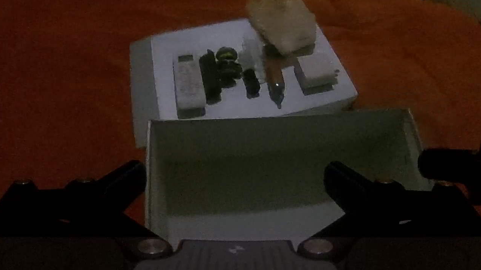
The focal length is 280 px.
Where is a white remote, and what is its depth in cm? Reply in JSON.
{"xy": [186, 69], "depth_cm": 48.5}
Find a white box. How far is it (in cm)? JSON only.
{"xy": [153, 90], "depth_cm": 49.1}
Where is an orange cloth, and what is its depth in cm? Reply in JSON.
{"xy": [33, 96], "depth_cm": 45.6}
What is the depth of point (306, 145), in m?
0.403
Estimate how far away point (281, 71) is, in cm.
48.5
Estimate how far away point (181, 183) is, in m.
0.400
